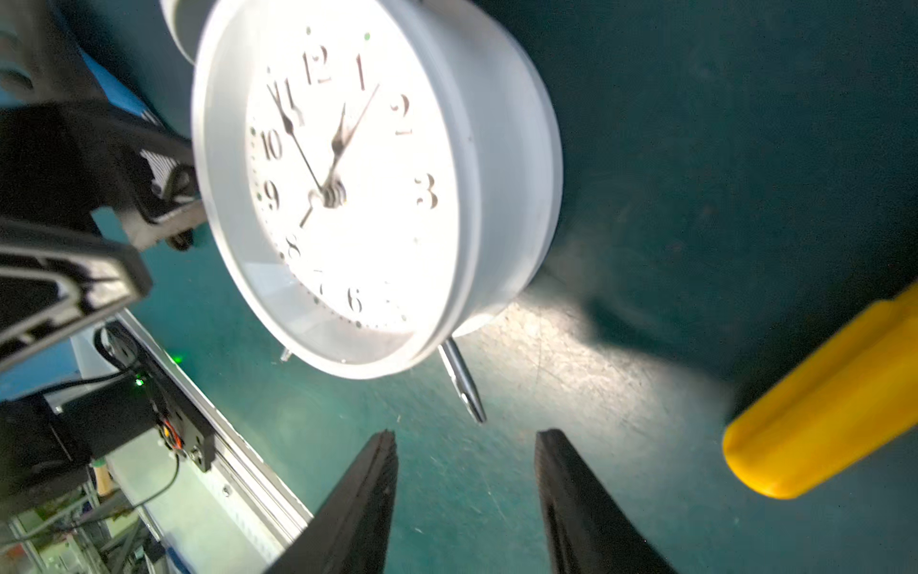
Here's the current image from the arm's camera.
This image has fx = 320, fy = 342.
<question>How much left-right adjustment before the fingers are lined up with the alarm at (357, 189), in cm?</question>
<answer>left by 2.9</answer>
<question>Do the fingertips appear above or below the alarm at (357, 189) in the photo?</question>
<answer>below</answer>
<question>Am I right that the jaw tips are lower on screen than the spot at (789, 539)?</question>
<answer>no</answer>
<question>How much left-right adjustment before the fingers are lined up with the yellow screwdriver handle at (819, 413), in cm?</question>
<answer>right by 9.1</answer>
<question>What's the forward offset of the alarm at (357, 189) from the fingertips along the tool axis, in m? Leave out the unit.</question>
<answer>0.027</answer>
